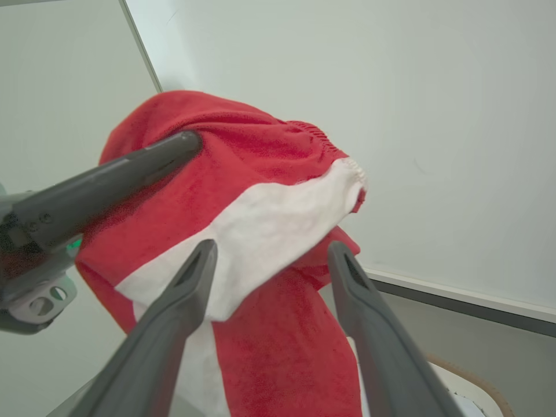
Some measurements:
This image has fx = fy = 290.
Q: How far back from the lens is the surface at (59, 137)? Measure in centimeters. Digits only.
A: 61.1
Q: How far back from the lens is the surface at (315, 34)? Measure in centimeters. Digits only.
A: 58.8
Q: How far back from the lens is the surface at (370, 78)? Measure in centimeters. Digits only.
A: 55.4
